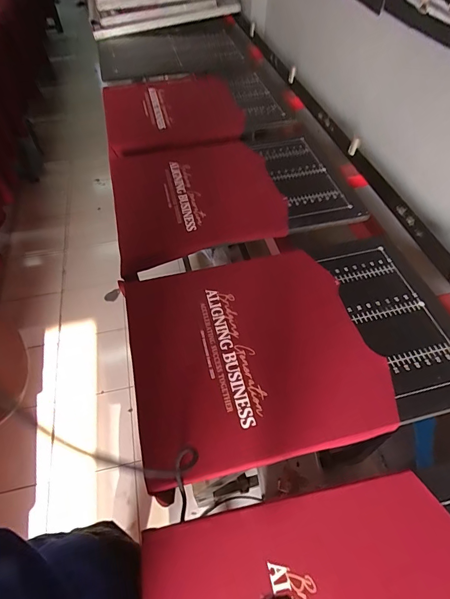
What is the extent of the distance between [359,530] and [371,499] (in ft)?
0.142

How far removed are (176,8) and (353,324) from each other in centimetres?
188.0

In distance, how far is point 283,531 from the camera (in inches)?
19.34

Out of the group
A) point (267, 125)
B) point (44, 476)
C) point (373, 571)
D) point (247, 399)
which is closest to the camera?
point (373, 571)

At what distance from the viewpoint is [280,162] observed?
1.088m

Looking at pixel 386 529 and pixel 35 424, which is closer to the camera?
pixel 386 529

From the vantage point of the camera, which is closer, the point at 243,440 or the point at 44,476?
the point at 243,440

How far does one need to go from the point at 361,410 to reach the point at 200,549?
31.6 cm

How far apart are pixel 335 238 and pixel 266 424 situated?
0.552 m

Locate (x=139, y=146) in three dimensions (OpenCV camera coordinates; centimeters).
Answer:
(-26.6, -47.6, 113.8)

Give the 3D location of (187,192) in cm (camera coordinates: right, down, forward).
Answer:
(-10.2, -29.0, 98.8)

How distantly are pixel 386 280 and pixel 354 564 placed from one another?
20.27 inches

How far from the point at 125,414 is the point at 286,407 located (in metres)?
1.124

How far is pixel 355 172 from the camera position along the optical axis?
1057 millimetres

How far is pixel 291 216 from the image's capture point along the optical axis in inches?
35.42

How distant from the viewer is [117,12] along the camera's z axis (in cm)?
179.5

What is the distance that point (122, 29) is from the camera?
75.18 inches

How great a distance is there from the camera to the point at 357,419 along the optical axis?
1.914 ft

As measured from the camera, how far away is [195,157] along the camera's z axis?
3.527ft

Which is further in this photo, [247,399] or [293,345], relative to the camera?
[293,345]

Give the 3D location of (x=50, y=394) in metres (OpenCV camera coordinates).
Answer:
(-0.802, 0.440, 1.687)

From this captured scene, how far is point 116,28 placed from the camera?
186.5 centimetres

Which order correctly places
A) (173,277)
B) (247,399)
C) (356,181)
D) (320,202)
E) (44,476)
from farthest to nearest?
(44,476), (356,181), (320,202), (173,277), (247,399)
